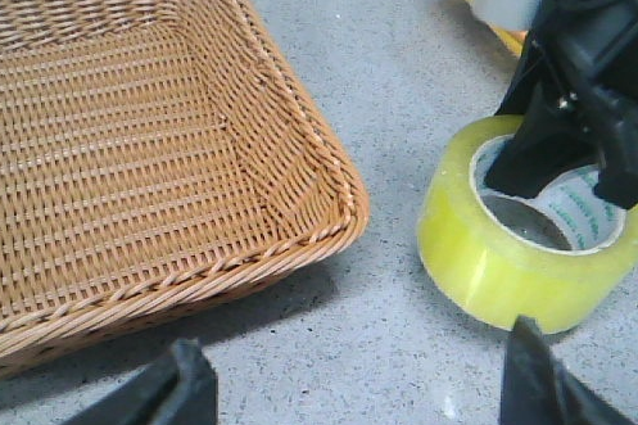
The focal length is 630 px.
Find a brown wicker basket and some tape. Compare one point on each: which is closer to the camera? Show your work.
Brown wicker basket: at (154, 167), depth ≈ 39.9 cm
Tape: at (507, 267), depth ≈ 28.8 cm
Depths: 28.8 < 39.9
Closer: tape
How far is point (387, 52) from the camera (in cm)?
52.9
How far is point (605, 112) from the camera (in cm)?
26.8
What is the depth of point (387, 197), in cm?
41.5
